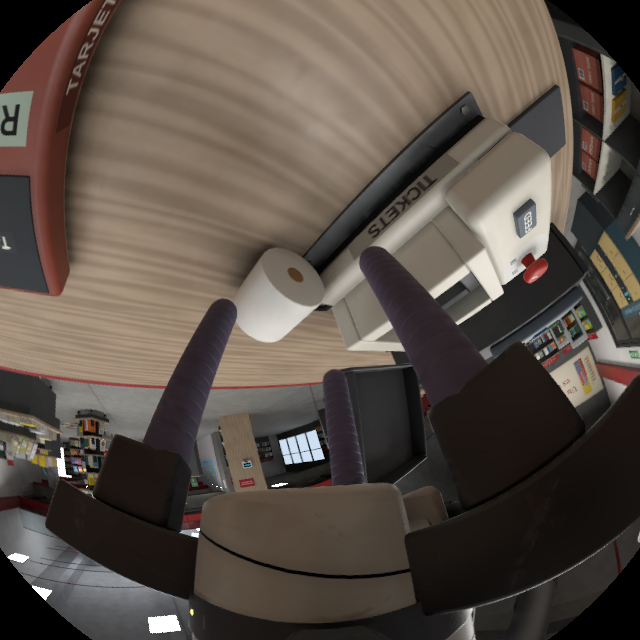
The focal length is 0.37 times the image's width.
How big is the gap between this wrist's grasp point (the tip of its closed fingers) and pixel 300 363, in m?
0.328

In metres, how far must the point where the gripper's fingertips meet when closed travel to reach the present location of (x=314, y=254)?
0.085

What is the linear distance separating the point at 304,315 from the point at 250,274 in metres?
0.053

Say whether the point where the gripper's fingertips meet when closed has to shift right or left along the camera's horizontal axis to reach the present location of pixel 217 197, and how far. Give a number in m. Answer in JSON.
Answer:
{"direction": "left", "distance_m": 0.062}

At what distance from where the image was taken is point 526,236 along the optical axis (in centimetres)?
13.6

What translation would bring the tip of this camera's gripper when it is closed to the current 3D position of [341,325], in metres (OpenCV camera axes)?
(0.025, 0.006, 0.066)

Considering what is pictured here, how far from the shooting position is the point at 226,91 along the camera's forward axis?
0.075m

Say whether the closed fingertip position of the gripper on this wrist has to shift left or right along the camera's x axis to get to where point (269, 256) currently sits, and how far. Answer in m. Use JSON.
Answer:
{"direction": "left", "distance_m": 0.032}

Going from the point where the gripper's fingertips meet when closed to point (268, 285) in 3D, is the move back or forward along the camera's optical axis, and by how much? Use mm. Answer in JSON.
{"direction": "forward", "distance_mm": 19}

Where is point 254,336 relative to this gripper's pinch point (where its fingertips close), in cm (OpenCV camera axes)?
(-4.9, 1.5, 5.1)

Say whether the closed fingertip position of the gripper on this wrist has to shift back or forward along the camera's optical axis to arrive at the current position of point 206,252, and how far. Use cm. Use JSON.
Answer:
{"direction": "forward", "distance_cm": 2.8}

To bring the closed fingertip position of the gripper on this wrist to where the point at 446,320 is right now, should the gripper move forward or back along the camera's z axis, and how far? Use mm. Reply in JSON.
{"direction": "back", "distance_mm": 85}

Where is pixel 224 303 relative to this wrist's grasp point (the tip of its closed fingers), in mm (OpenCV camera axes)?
(-45, -7, -22)

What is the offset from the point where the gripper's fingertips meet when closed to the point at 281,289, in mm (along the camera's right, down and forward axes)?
(-21, -20, 20)

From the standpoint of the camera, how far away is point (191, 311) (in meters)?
0.225

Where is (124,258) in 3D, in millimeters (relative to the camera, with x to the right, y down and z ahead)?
(-156, -49, 139)

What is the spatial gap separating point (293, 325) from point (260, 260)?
5.9 centimetres

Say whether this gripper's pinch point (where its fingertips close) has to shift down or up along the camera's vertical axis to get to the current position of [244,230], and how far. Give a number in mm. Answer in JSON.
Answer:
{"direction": "up", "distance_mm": 66}

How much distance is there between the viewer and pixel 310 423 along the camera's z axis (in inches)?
511.34

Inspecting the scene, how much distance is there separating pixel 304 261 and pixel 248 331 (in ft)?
0.252
